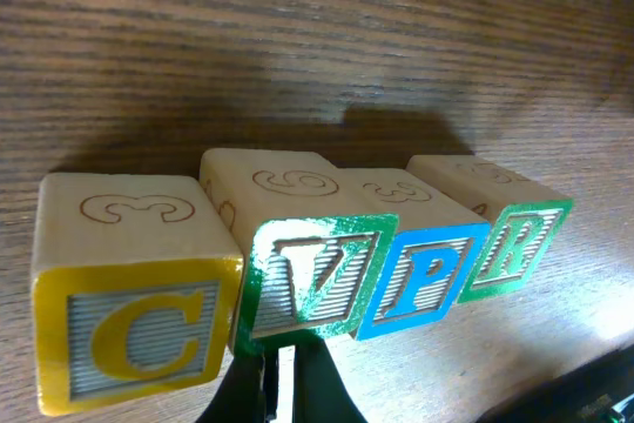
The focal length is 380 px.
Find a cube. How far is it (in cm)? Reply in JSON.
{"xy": [136, 263], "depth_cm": 5.4}
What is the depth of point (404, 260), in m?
0.080
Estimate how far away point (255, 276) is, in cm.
6.5
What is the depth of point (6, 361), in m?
0.086
